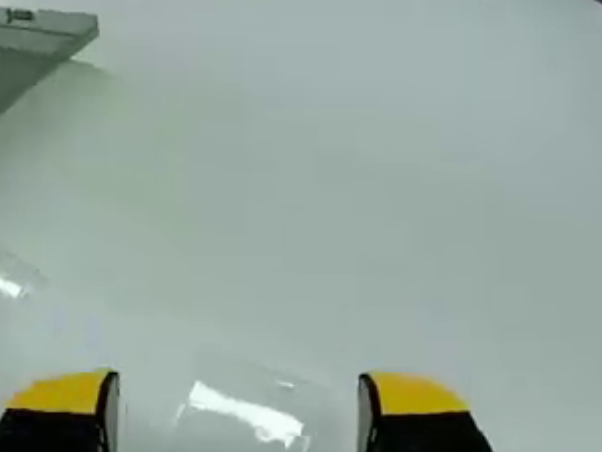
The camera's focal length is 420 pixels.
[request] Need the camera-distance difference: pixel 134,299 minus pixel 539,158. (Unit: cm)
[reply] -10.5
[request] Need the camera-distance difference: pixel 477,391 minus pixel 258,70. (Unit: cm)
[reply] -12.0
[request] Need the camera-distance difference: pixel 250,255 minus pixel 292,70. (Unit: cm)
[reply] -10.0
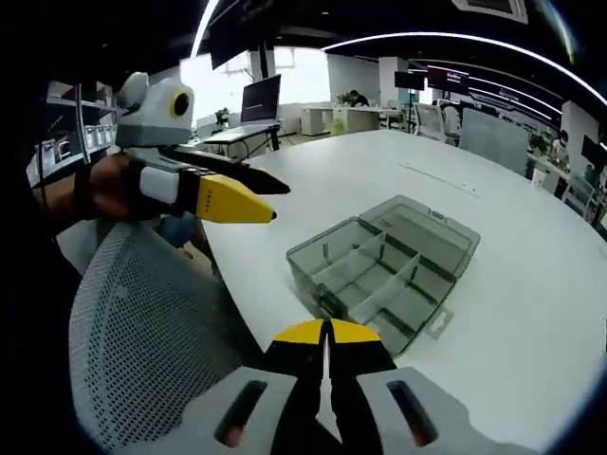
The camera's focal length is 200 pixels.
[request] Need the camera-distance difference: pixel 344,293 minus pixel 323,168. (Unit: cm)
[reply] -34.4
